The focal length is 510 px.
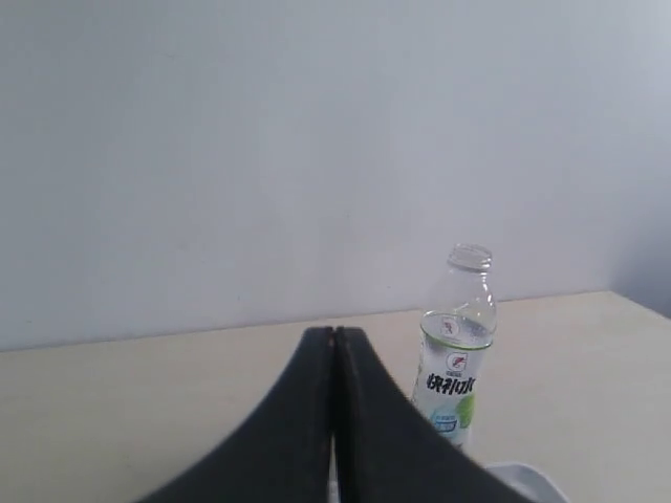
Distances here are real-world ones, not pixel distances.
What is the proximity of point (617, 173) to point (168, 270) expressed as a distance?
2.430 feet

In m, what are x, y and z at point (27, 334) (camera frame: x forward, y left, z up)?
(0.625, 0.366, -0.128)

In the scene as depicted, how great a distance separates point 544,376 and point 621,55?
0.494m

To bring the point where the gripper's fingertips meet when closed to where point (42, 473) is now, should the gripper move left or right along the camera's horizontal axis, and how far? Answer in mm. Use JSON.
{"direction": "left", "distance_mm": 253}

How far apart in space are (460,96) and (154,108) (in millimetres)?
409

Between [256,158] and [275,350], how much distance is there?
253 mm

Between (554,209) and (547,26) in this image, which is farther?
(554,209)

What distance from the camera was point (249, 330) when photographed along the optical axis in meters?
0.727

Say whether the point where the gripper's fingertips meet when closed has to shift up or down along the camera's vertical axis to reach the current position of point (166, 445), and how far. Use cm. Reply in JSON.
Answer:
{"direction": "down", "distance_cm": 17.7}

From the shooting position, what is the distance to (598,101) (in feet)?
2.655

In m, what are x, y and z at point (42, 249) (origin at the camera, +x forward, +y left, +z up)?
(0.598, 0.333, -0.025)

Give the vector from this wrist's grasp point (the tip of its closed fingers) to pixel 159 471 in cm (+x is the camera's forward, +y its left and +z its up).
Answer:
(35.1, 15.8, -18.8)

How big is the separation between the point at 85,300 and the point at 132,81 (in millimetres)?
272

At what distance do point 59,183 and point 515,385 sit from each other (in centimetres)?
60.8

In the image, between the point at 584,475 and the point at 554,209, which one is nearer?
the point at 584,475

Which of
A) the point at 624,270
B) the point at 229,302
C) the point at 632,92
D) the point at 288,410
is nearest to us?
the point at 288,410

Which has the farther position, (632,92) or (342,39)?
(632,92)

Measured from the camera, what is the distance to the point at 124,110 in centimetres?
57.7

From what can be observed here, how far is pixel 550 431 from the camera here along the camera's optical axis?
0.600m

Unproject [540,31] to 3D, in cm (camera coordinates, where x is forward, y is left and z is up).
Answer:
(72.8, -29.0, 27.4)

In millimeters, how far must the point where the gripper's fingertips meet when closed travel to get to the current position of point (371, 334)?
654

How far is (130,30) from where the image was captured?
21.66 inches

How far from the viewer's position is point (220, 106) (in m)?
0.614

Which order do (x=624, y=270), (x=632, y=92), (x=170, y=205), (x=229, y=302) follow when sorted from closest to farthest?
(x=170, y=205) < (x=229, y=302) < (x=632, y=92) < (x=624, y=270)

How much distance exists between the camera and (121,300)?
0.655 m

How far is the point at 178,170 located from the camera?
62.3 centimetres

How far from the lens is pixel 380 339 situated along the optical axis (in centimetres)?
74.9
